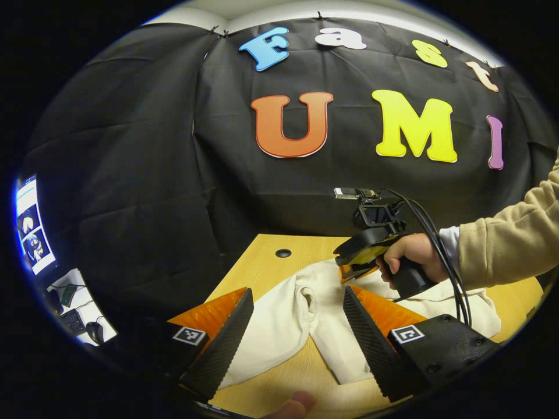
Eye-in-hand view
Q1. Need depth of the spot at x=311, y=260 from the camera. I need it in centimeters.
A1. ~53.3 cm

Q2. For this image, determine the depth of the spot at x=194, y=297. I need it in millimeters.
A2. ~763 mm

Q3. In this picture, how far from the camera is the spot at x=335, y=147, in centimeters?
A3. ~57.1 cm

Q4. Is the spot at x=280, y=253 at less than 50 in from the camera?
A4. yes

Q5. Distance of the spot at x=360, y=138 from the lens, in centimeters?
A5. ~53.5 cm

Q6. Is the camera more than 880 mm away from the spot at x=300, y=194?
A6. no

